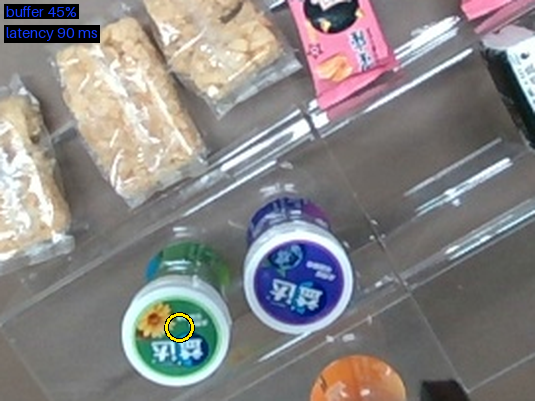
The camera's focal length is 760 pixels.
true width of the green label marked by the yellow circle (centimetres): 4
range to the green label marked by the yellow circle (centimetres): 38
